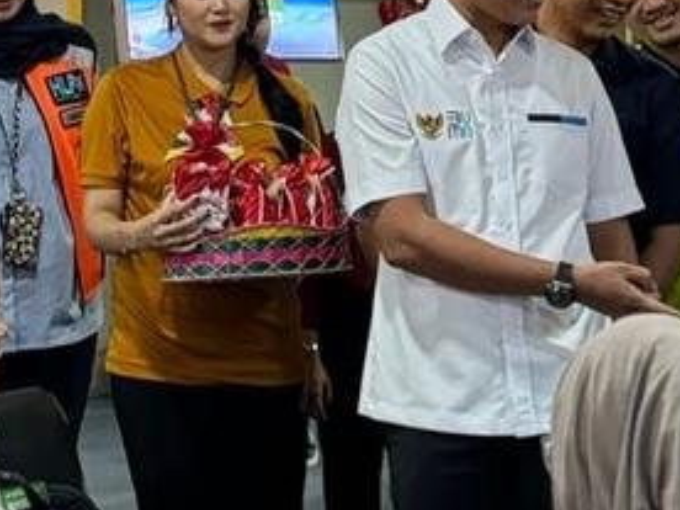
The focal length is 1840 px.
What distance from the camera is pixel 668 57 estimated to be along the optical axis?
3421 millimetres

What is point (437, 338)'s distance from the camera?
8.87 feet

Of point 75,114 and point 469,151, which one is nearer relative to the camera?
point 469,151

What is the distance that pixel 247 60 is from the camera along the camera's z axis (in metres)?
3.29

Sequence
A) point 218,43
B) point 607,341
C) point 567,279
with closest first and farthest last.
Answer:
point 607,341
point 567,279
point 218,43

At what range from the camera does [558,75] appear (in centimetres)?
276

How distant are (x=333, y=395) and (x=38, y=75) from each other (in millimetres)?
883

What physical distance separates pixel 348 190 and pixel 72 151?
3.46 ft

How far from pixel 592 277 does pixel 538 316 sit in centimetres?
15

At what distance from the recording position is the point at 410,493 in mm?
2740

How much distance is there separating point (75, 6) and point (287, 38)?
0.94 meters

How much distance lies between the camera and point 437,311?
270 cm

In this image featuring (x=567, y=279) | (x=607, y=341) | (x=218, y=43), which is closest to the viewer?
(x=607, y=341)

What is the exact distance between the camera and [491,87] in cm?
272

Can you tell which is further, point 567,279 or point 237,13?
point 237,13

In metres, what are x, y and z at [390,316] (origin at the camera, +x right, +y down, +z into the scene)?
(0.08, 0.09, 2.77)

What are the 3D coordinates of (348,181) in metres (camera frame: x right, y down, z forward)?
(0.01, -0.11, 2.74)

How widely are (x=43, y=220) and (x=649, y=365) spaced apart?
208cm

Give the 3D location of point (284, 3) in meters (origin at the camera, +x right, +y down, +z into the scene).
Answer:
(-0.21, -0.95, 6.95)

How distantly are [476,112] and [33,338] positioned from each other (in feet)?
4.02

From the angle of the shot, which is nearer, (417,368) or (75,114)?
(417,368)

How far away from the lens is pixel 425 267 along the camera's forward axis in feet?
8.68

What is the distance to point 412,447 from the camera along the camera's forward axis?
2.73 meters
